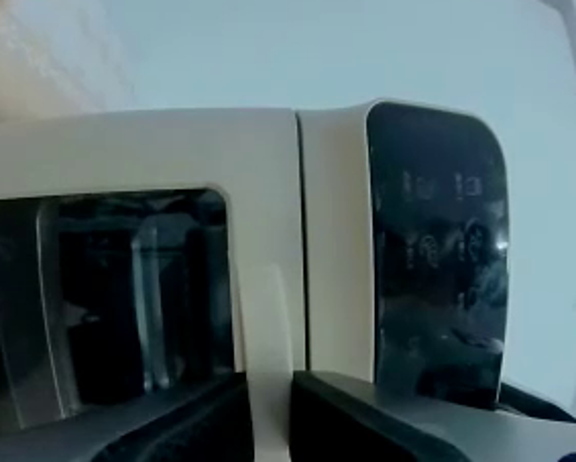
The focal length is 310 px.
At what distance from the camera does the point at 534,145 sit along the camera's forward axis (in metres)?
0.72

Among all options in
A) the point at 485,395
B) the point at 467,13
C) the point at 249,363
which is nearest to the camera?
the point at 249,363

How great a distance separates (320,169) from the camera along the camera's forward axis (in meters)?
0.11

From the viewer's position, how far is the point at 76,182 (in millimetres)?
99

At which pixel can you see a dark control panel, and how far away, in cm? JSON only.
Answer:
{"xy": [440, 243], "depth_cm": 11.3}

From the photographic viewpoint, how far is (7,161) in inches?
3.72

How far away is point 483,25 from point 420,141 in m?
0.93

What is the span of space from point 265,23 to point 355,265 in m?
0.62

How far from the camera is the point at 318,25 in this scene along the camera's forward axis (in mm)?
577

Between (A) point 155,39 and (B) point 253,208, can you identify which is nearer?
(B) point 253,208

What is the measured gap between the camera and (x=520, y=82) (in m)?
0.71

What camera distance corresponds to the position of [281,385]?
10.2 centimetres

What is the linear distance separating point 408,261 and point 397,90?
632mm

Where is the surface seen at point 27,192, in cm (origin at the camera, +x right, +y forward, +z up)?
(-10.3, 9.8, 1.5)

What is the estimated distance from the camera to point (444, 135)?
0.11 meters

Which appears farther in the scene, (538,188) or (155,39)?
(538,188)

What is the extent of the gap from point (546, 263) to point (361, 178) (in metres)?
0.95

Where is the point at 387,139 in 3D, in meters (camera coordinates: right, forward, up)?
(0.036, 0.107, 0.033)
